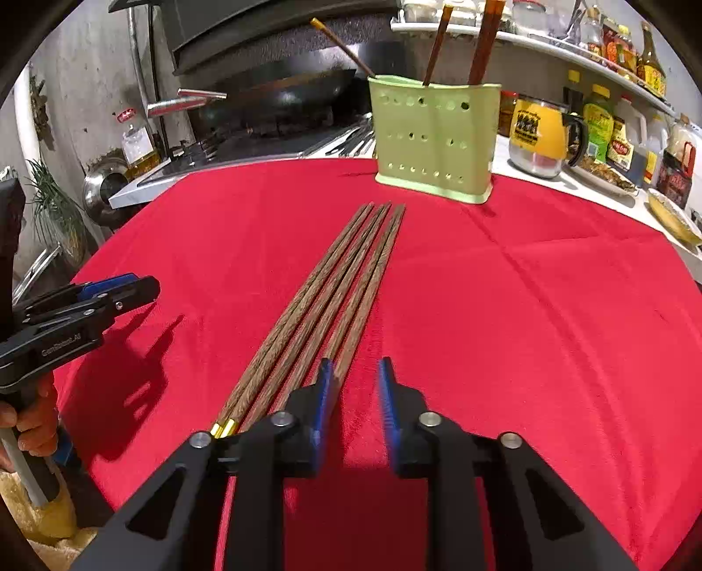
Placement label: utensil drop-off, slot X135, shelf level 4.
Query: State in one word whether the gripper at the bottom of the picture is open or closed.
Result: Open
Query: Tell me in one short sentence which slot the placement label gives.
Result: The label gives slot X135.
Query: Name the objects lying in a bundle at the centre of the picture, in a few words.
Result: Brown wooden chopsticks
Query: Would pixel column 492, row 387 be farther from the viewpoint than the green utensil holder at column 432, row 140? (yes/no)
Result: No
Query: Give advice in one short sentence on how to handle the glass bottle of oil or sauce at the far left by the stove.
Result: Grip it firmly but gently around its body and keep it upright so it doesn't spill or break.
Query: Could you work out the distance between the green utensil holder at column 432, row 140 and pixel column 578, row 248? No need to be exact. Reply in plain English.
Result: From the green utensil holder at column 432, row 140 to pixel column 578, row 248 it is 19 cm.
